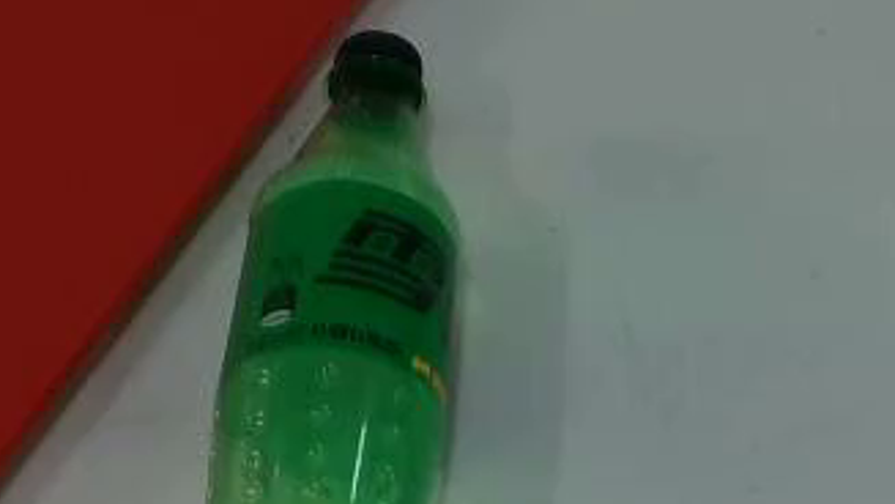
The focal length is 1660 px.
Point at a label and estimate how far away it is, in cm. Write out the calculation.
Pixel: (346, 258)
Endpoints: (245, 263), (450, 300)
Size in pixels = √((450 - 245)² + (300 - 263)²) = 208 px
Actual size ≈ 5.7 cm
Distance from the camera = focal length × actual size / size in pixels = 1660 × 5.7 / 208 = 45.5 cm
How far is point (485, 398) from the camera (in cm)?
49.1
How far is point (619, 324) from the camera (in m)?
0.508
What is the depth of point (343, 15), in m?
0.597
